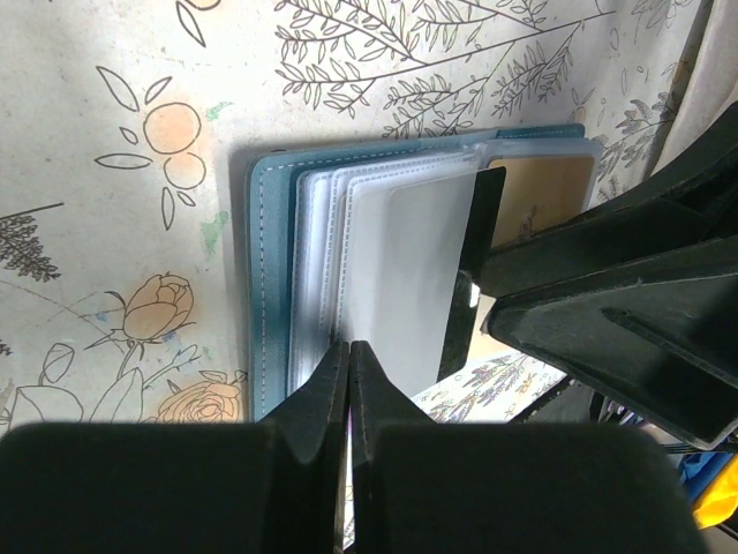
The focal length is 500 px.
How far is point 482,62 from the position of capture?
163mm

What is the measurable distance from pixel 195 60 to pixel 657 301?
0.465 ft

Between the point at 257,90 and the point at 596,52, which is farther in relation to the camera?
the point at 596,52

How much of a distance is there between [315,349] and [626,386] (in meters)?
0.102

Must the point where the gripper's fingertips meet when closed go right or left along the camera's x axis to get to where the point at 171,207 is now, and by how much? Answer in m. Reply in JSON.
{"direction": "left", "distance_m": 0.041}

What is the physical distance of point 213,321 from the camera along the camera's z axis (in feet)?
0.441

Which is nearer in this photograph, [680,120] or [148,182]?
[148,182]

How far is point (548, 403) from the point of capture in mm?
311

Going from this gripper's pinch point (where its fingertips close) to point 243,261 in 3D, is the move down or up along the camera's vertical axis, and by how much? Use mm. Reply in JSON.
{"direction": "up", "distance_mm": 25}

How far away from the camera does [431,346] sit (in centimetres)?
18.5

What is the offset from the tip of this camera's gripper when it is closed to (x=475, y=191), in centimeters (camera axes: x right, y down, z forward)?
(4.1, -4.8, 1.5)

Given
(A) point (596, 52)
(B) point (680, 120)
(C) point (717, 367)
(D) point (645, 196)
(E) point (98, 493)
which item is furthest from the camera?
(B) point (680, 120)

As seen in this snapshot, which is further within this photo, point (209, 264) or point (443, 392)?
point (443, 392)

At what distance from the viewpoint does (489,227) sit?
17.8 centimetres

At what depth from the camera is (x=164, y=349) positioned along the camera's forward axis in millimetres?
128

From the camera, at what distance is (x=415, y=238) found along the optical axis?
0.503 feet

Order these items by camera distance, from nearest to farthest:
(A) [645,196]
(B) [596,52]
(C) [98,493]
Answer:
(C) [98,493]
(A) [645,196]
(B) [596,52]

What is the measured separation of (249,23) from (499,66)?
0.306 feet

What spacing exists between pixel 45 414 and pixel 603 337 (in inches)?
6.15

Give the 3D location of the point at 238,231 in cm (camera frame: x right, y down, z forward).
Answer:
(-3.4, -1.2, 12.9)

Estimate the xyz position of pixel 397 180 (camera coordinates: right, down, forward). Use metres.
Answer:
(0.008, -0.027, 0.138)

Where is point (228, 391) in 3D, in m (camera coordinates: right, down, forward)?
(-0.042, 0.034, 0.147)

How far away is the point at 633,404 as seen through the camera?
0.161 m

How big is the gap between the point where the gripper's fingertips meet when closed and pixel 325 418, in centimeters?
6.4

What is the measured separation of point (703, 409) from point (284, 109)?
155 millimetres

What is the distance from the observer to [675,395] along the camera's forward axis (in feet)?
0.526

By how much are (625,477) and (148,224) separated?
0.109 meters
